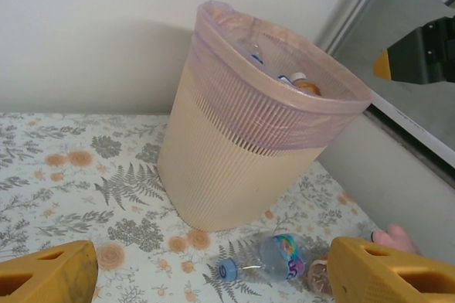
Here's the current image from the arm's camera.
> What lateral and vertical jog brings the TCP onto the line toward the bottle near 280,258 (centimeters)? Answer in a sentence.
For the TCP to aim directly at the bottle near 280,258, the required in-plane correction is 11 centimeters right and 30 centimeters down.
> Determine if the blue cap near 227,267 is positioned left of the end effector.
No
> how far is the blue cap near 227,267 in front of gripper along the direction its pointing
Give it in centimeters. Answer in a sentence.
For the fingertips to be even with the blue cap near 227,267, the arm must advance 25 centimeters.
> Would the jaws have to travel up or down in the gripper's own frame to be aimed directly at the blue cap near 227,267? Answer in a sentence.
In gripper coordinates, the vertical direction toward the blue cap near 227,267 is down.
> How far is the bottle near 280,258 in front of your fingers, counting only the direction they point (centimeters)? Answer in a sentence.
Projected onto the approach axis, the distance from the fingertips to the bottle near 280,258 comes to 29 centimeters.
